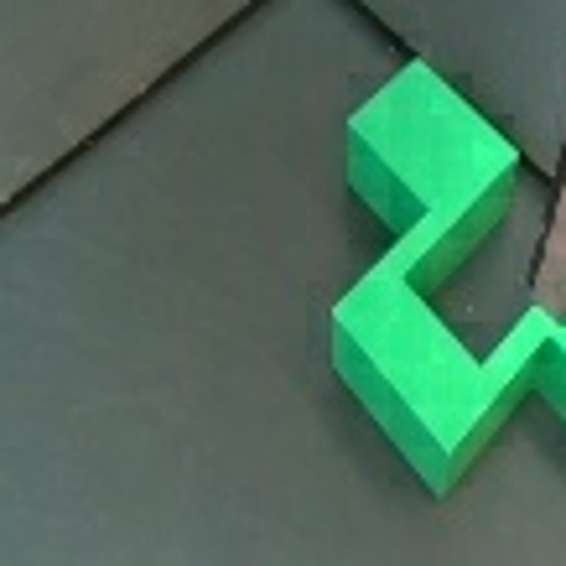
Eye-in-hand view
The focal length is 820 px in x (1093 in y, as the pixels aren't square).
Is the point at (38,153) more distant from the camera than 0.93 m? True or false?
false
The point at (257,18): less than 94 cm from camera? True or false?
true
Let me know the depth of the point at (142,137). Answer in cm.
39.2 cm
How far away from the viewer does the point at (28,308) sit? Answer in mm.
353 mm
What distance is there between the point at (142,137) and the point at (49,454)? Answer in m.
0.126 m
